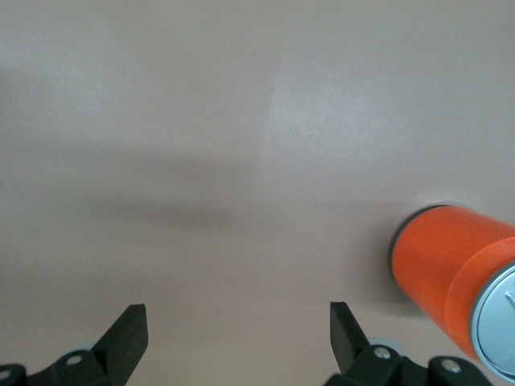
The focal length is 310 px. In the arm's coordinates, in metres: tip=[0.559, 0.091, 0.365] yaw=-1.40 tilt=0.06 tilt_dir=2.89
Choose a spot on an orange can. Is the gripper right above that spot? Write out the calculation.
Orange can: pixel (453, 253)
Spot straight below the gripper: (256, 192)
Gap right in the image ≈ 0.256 m
Gap up in the image ≈ -0.059 m
Image right, in the arm's axes = (cos(yaw), sin(yaw)) = (cos(-1.40), sin(-1.40)) = (0.170, -0.985)
Image up, in the arm's axes = (-sin(yaw), cos(yaw)) = (0.985, 0.170)
Move = gap right · image right + gap up · image up = 0.256 · (0.170, -0.985) + (-0.059) · (0.985, 0.170) = (-0.015, -0.262) m
Target = tip + move = (0.559, 0.091) + (-0.015, -0.262) = (0.544, -0.171) m
Distance to move = √((-0.015)² + (-0.262)²) = 0.262 m
Lined up (within 0.02 m)? 0.262 ≥ 0.02, so no
